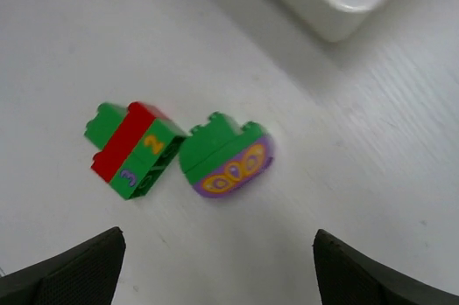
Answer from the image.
To bring the tool in line with the white tray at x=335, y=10, nudge it right.
Along the tool axis, the white tray sits beyond the tool tip by 0.088 m.
